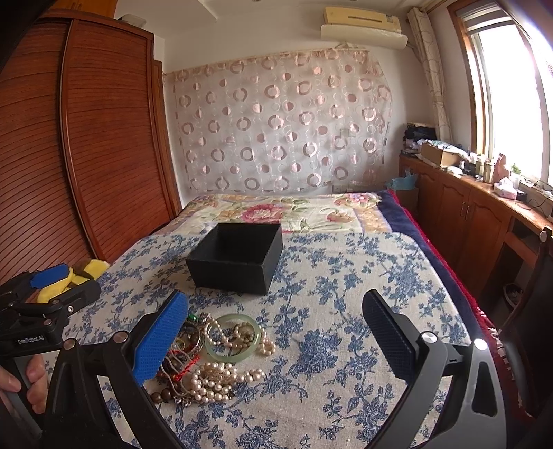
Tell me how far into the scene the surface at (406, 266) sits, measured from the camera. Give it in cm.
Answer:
32.2
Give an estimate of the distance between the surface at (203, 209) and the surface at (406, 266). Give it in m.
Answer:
1.284
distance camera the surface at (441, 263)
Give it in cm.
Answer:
67.8
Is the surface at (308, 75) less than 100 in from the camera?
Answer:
yes
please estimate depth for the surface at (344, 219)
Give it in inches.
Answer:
44.9
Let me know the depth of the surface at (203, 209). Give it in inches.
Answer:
53.8
